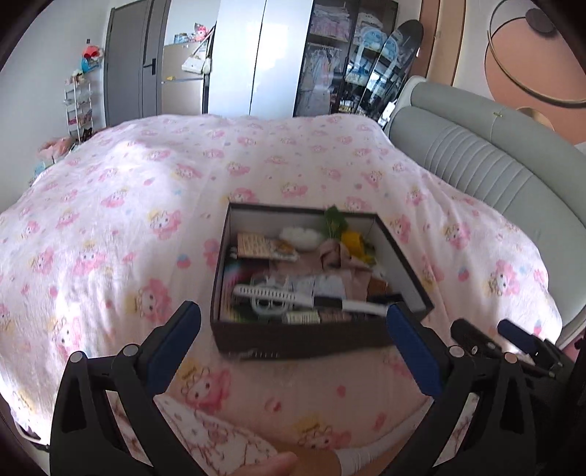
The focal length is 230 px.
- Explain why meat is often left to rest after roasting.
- Resting lets the juices settle back through the meat, so less runs out when it's carved.
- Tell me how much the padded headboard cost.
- Can't tell from a photo.
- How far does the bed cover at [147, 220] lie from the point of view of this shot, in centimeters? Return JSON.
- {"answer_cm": 43.6}
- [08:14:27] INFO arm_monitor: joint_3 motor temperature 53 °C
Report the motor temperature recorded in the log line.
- The recorded motor temperature is 53 °C.
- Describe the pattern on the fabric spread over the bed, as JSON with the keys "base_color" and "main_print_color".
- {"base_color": "white", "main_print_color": "pink"}
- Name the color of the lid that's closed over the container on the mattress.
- No lid; it's open.
